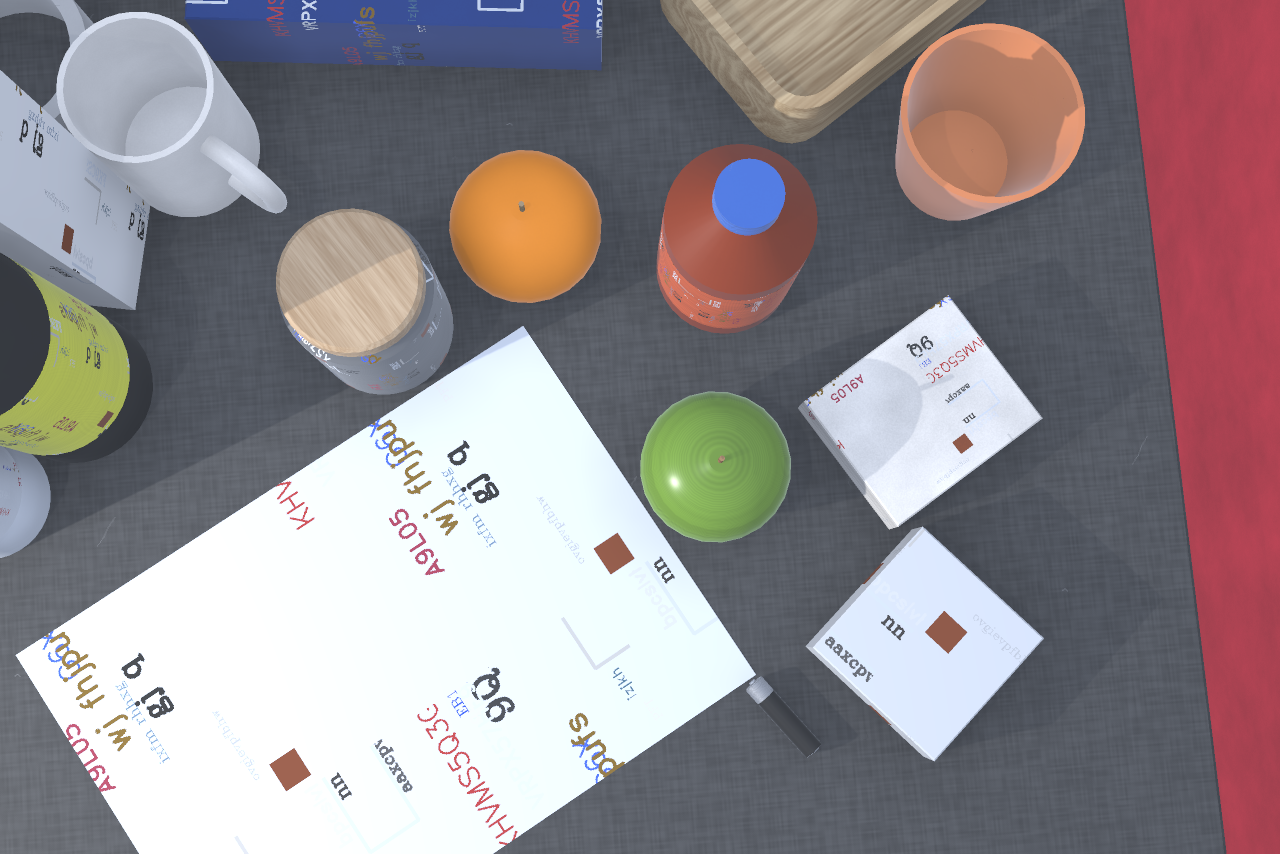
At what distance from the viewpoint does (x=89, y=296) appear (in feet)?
2.548

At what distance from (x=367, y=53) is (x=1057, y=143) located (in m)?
0.343

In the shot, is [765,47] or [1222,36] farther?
[1222,36]

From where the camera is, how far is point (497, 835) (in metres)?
0.779

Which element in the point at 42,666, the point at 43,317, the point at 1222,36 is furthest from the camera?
the point at 1222,36

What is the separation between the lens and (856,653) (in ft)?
2.510

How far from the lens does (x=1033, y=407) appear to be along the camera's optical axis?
2.570 feet

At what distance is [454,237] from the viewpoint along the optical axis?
765 millimetres

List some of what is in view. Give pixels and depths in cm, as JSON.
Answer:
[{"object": "jar", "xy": [364, 301], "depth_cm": 68.7}]

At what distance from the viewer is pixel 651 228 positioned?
32.14 inches

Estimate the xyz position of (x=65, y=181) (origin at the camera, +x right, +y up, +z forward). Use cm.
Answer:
(-24.8, 10.6, 68.9)

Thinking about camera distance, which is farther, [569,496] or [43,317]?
[569,496]

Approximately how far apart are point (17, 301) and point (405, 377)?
19.6 centimetres

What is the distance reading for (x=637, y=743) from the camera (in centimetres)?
78.6

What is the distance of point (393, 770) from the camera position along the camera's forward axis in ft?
2.564

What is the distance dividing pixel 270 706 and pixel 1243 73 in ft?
2.539

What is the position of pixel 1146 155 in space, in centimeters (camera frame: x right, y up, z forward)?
(41.0, 22.0, 129.4)

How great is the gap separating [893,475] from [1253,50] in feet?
1.653
